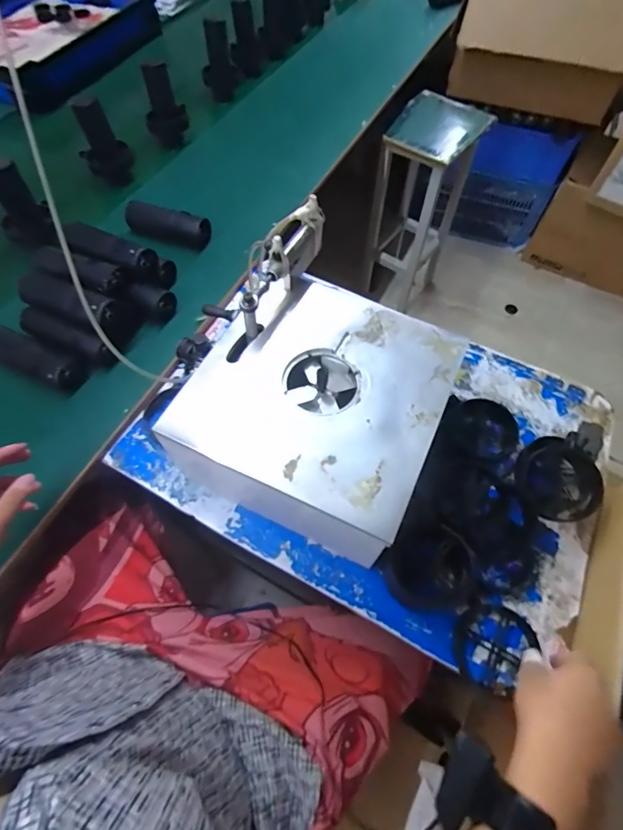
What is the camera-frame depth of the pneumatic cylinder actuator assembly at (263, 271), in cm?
55.5
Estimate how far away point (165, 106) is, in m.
0.95
